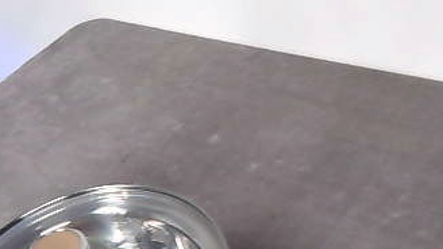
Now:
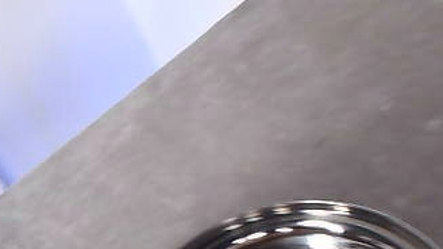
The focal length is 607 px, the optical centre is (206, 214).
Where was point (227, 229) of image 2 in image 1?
[36, 218]
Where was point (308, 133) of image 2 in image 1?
[113, 151]
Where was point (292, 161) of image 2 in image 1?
[100, 175]
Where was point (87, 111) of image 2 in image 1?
out of view
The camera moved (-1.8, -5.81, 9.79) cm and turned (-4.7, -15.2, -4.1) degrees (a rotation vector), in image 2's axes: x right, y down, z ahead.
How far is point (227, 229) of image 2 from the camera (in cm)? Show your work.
Same point in image 1: (36, 218)
Lens distortion: small
Corrected for the turn = (36, 218) rotated by (4.7, 15.2, 4.1) degrees = (203, 163)
Disparity in y = 163 - 229 = -66 px
Pixels from centre = 163 - 214 = -51 px
Depth = (focal length × move down - pixels from centre × move ahead) / disparity = (607 × (-5.81) - (-51) × 9.79) / (-66) = (-3526.67 - (-499.29)) / (-66) = -3027.38 / (-66) = 45.9 cm
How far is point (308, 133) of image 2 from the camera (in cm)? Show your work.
Same point in image 1: (113, 151)
Lens distortion: small
Corrected for the turn = (113, 151) rotated by (4.7, 15.2, 4.1) degrees = (281, 99)
Disparity in y = 99 - 133 = -34 px
Pixels from centre = 99 - 214 = -115 px
Depth = (focal length × move down - pixels from centre × move ahead) / disparity = (607 × (-5.81) - (-115) × 9.79) / (-34) = (-3526.67 - (-1125.85)) / (-34) = -2400.82 / (-34) = 70.6 cm
